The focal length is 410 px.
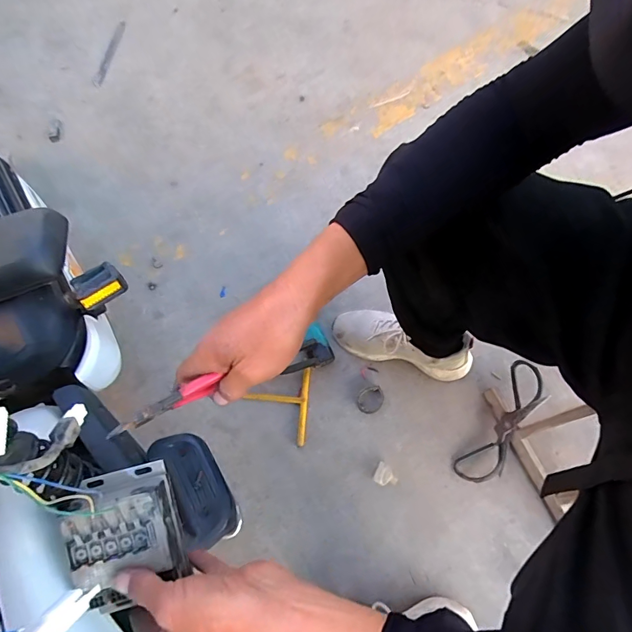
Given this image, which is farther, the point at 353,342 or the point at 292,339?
the point at 353,342

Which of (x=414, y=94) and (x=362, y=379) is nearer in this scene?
(x=362, y=379)

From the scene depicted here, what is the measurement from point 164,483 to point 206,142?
96.6cm

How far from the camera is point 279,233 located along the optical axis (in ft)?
3.194

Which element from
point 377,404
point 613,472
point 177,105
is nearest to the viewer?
point 613,472

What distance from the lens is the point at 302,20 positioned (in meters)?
1.262

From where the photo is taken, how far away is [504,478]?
0.724m

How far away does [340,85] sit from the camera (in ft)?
3.791

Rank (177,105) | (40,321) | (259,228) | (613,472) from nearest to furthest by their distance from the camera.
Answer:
(613,472) → (40,321) → (259,228) → (177,105)

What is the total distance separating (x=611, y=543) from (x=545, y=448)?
1.580ft

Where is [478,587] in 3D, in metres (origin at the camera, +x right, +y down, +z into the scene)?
(0.268, 0.451, 0.663)

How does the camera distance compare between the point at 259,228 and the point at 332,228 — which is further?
the point at 259,228

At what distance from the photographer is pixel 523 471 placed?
28.58 inches

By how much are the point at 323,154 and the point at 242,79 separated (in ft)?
1.096

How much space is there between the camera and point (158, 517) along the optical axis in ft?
1.087

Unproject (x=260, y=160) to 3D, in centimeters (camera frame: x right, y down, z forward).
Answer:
(-14.4, -39.6, 106.0)

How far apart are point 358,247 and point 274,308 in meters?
0.083

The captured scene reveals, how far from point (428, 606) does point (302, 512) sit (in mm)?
251

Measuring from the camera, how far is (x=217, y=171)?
1.053 metres

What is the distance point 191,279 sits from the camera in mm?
929

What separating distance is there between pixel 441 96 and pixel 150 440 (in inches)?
45.76

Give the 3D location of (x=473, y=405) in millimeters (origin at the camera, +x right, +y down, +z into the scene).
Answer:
(307, 176, 796)

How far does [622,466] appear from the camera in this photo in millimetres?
375
